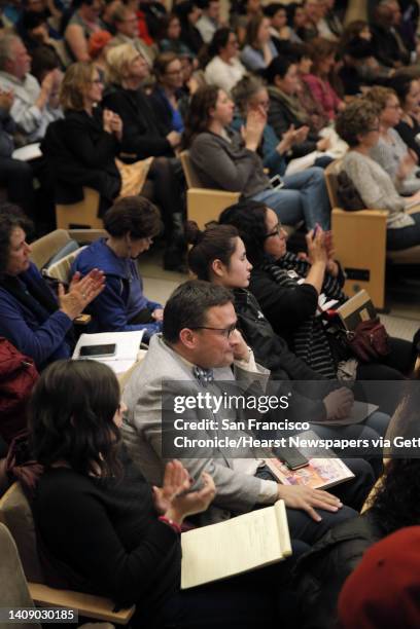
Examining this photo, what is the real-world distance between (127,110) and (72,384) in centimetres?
384

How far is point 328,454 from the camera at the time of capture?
2.46 m

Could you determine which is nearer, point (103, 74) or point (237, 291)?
point (237, 291)

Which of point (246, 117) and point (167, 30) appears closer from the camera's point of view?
point (246, 117)

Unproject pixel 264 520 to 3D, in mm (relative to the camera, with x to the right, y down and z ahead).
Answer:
(137, 525, 1960)

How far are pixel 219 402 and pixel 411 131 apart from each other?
3.58 meters

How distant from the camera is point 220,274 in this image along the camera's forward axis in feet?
9.26

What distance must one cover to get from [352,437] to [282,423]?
0.79 ft

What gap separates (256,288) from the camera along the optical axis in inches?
121

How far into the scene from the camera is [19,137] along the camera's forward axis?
17.5 ft

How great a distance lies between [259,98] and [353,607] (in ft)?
14.4

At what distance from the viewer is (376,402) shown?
9.72 feet

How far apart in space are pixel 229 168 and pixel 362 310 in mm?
1574

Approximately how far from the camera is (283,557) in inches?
72.2

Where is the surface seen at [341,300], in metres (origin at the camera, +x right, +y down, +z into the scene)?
(0.60, -0.06, 3.53)

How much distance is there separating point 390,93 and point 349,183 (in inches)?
33.9

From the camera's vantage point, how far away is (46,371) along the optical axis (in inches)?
68.9

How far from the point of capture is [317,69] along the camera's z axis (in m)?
6.96

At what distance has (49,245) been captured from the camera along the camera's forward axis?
136 inches

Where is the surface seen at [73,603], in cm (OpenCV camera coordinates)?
(-31, 66, 174)

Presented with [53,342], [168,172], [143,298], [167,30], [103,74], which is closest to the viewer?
[53,342]

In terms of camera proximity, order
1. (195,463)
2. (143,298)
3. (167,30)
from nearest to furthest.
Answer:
(195,463), (143,298), (167,30)
